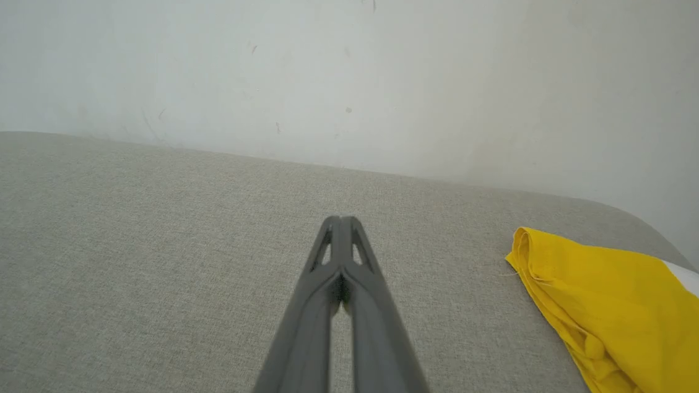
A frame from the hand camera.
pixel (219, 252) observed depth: 26.1 centimeters
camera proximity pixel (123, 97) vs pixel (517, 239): Pixel (517, 239)
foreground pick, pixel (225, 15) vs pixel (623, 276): Pixel (623, 276)
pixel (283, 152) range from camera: 56.1 centimeters
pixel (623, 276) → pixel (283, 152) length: 48.8 centimeters
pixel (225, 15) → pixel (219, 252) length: 36.7 centimeters
